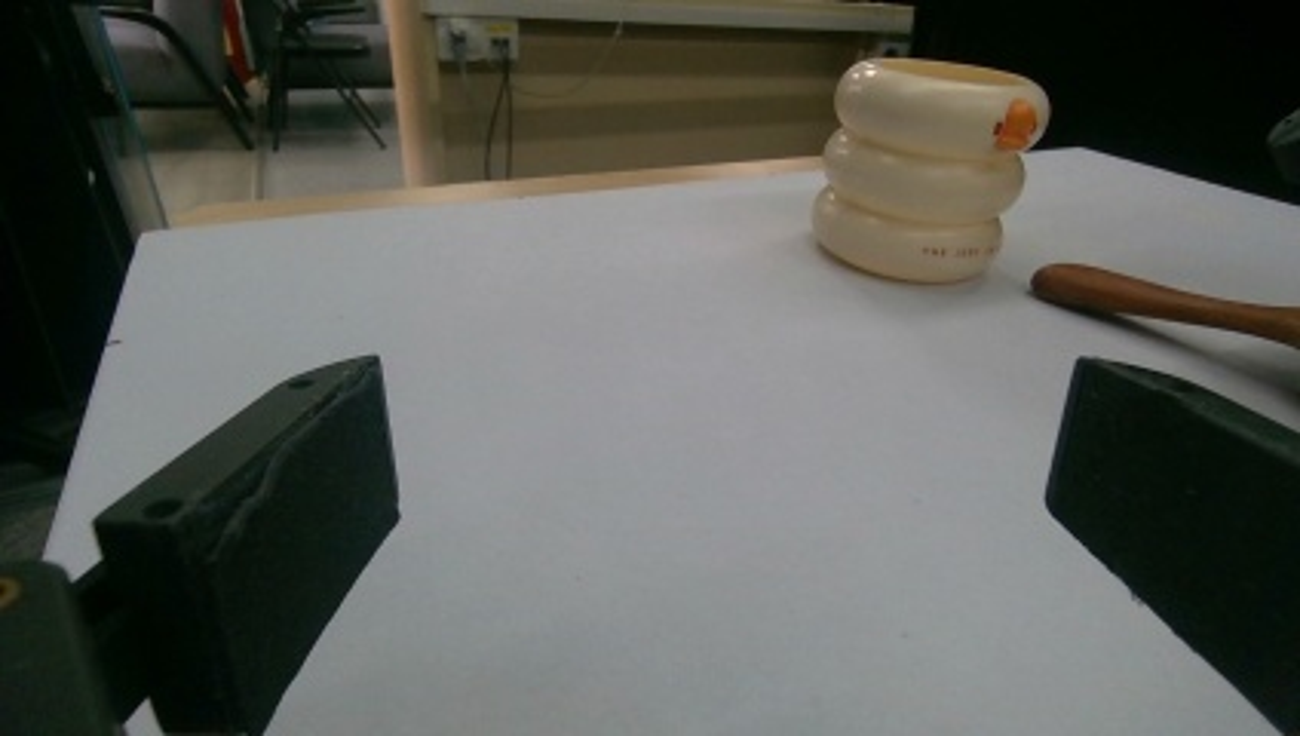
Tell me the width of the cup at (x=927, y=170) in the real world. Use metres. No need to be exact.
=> I'd estimate 0.10 metres.
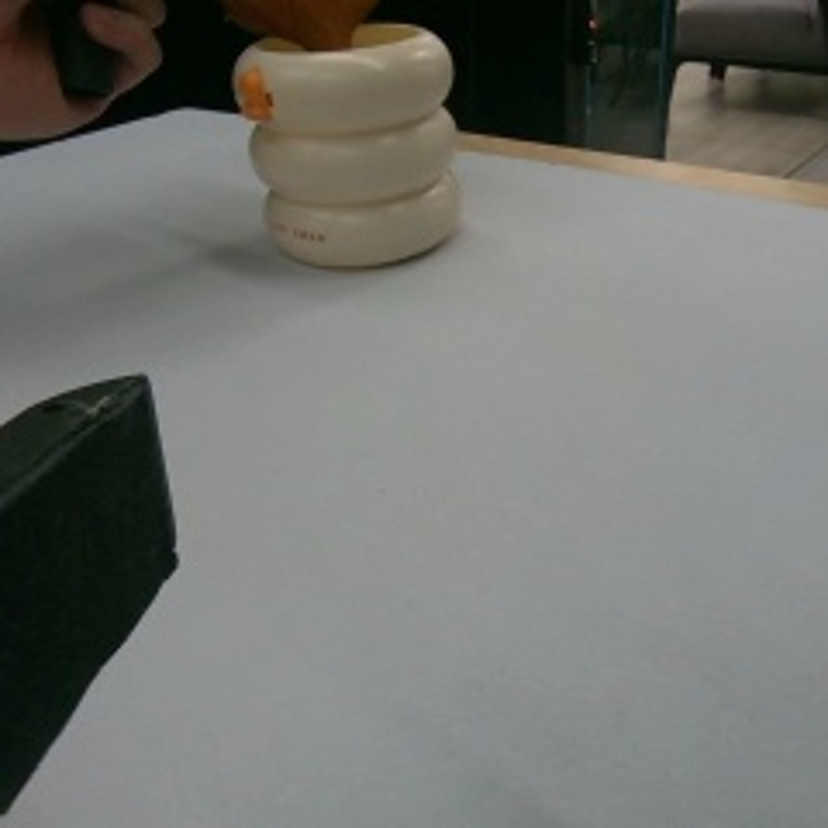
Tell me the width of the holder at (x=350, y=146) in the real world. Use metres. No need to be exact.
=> I'd estimate 0.10 metres.
